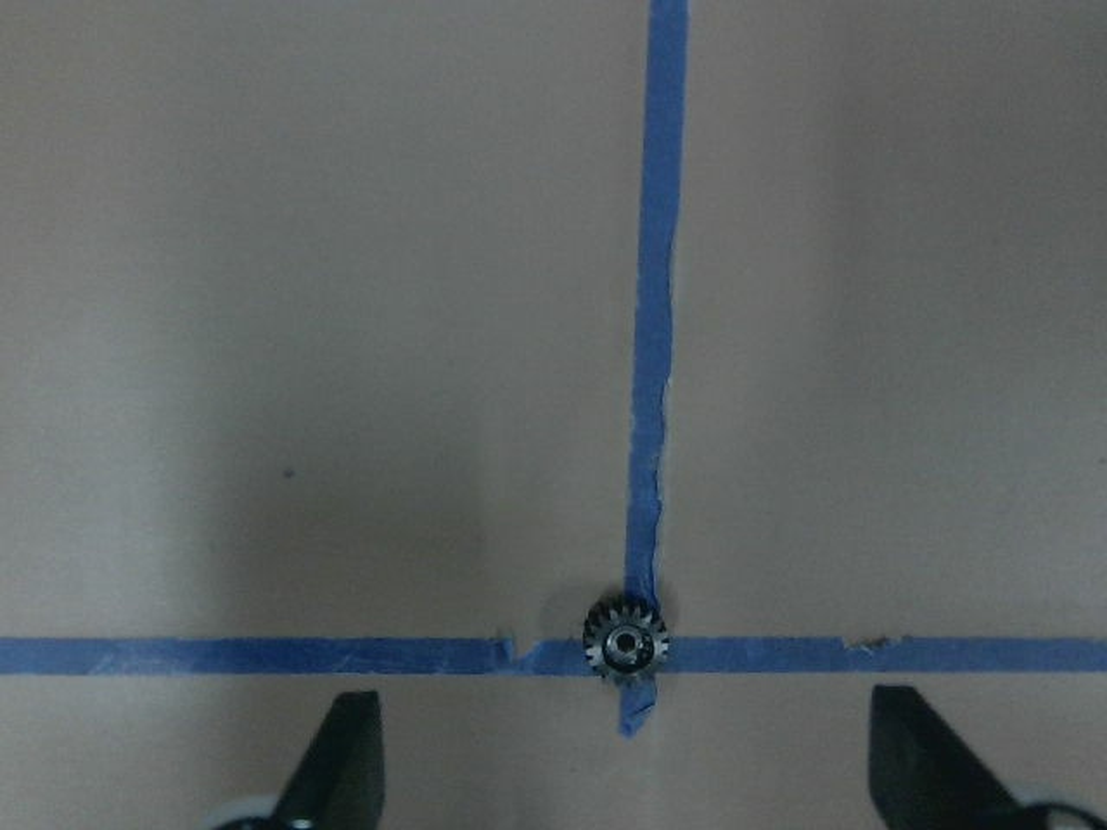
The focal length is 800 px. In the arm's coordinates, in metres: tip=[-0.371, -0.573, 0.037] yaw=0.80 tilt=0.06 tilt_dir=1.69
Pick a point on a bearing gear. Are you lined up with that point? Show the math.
Bearing gear: at (625, 630)
Spot straight below the gripper: (602, 630)
Gap right in the image ~ 0.006 m
Gap up in the image ~ 0.000 m
Image right, in the arm's axes = (cos(yaw), sin(yaw)) = (cos(0.80), sin(0.80)) = (0.697, 0.717)
Image up, in the arm's axes = (-sin(yaw), cos(yaw)) = (-0.717, 0.697)
Move = gap right * image right + gap up * image up = 0.006 * (0.697, 0.717) + 0.000 * (-0.717, 0.697) = (0.004, 0.004) m
Target = tip + move = (-0.371, -0.573) + (0.004, 0.004) = (-0.367, -0.569) m
Length of the move = sqrt(0.004**2 + 0.004**2) = 0.006 m
Lined up (within 0.02 m)? 0.006 < 0.02, so yes
